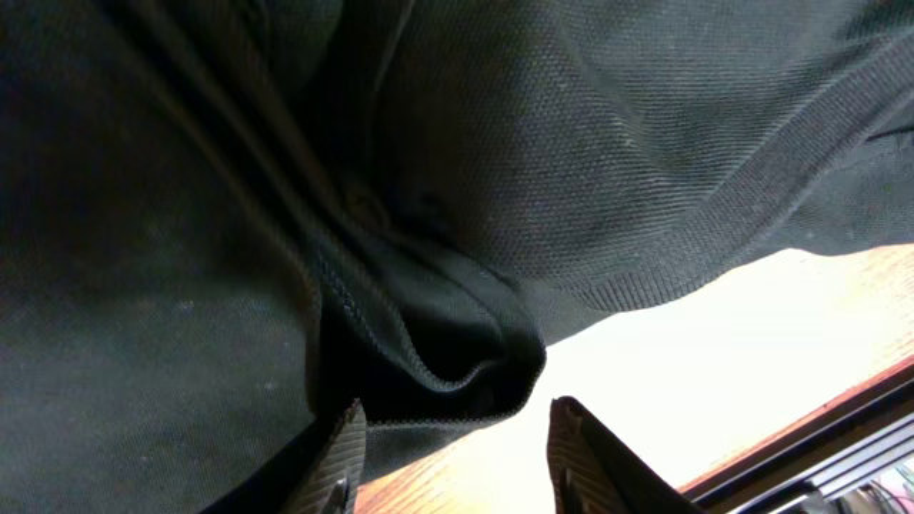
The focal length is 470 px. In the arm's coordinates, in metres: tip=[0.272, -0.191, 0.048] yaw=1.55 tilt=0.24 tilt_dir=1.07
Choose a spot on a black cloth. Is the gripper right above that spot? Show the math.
Black cloth: at (344, 193)
Where the gripper would land: (433, 338)
Error right in the picture ≈ -0.017 m
Error up in the picture ≈ 0.040 m
Picture right, in the arm's axes = (cos(yaw), sin(yaw)) = (cos(1.55), sin(1.55)) = (0.021, 1.000)
Picture up, in the arm's axes = (-sin(yaw), cos(yaw)) = (-1.000, 0.021)
Move = error right * picture right + error up * picture up = -0.017 * (0.021, 1.000) + 0.040 * (-1.000, 0.021) = (-0.040, -0.016) m
Goal = tip + move = (0.272, -0.191) + (-0.040, -0.016) = (0.232, -0.207) m
Length of the move = sqrt((-0.040)^2 + (-0.016)^2) = 0.043 m
Lined up (within 0.02 m)? 0.043 >= 0.02, so no
